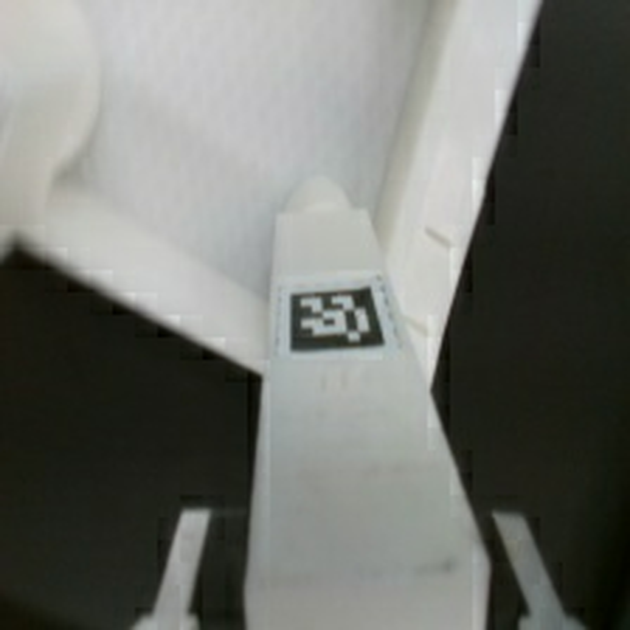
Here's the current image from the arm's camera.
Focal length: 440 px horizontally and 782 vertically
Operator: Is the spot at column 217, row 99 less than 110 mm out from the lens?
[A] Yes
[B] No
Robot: [B]
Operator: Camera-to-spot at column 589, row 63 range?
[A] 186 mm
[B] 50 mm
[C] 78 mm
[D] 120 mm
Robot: [A]
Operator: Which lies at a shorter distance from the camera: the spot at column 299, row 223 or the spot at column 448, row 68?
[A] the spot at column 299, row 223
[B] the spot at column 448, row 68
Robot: [A]
